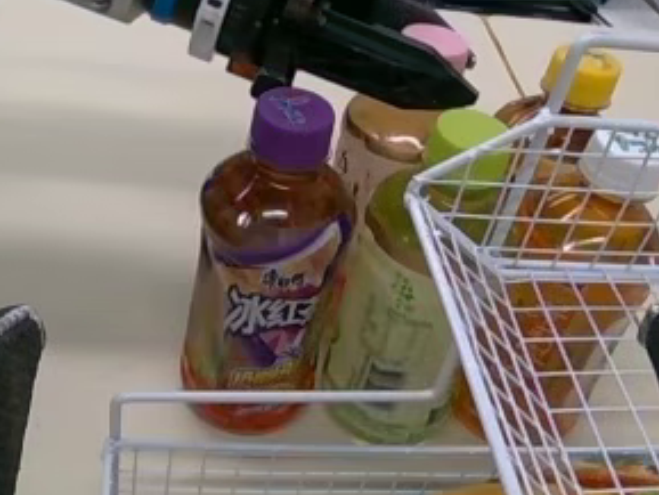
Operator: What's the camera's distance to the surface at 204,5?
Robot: Around 34.0 centimetres.
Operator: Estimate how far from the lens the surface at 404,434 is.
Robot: 39.4 centimetres, roughly.
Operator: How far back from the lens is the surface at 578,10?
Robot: 108.4 centimetres, roughly.
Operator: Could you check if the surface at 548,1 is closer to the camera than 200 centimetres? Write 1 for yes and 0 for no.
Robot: 1
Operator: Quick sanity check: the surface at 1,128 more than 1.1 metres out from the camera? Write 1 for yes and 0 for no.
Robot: 0
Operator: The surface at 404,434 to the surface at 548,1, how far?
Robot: Straight line: 81.1 centimetres.
